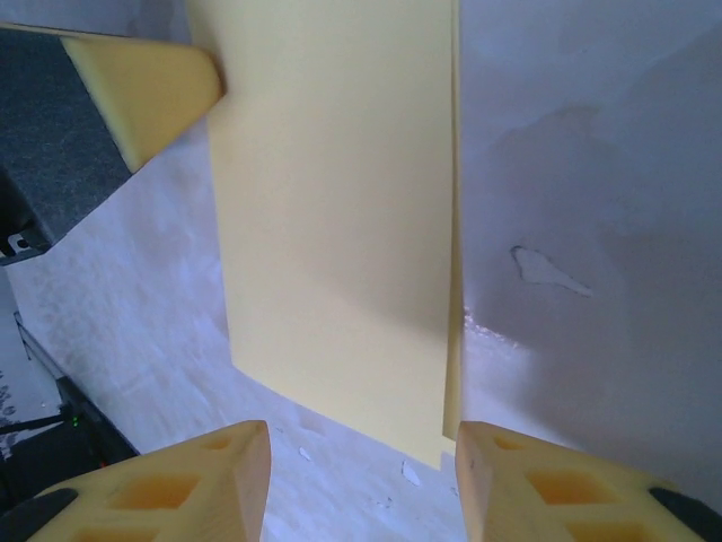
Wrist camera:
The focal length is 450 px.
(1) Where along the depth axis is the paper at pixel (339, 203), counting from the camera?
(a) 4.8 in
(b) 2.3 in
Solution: a
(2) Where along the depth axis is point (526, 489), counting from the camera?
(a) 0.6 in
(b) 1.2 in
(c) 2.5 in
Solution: c
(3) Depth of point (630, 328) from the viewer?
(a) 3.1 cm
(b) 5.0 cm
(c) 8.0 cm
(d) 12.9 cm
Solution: c
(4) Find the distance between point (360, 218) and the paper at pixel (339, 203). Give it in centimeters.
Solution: 0.8 cm
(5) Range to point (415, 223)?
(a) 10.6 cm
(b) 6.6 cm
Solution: a
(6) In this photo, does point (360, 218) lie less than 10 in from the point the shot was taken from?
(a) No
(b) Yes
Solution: b
